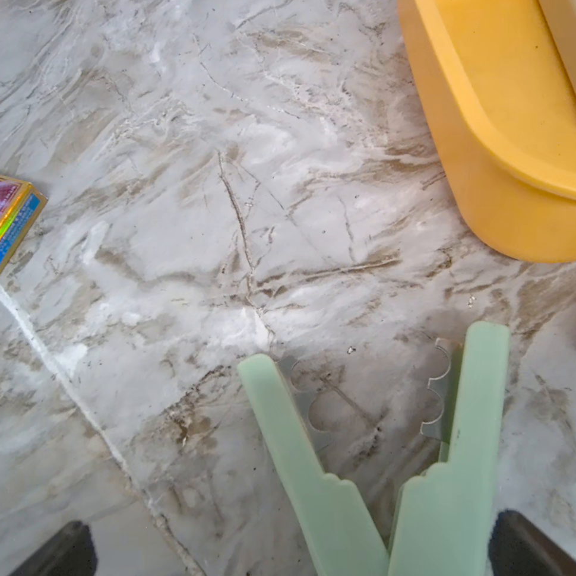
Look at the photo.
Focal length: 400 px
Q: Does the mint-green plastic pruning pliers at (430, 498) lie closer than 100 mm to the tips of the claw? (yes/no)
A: yes
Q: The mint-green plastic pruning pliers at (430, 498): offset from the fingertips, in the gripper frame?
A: 53 mm right / 35 mm down / 39 mm forward
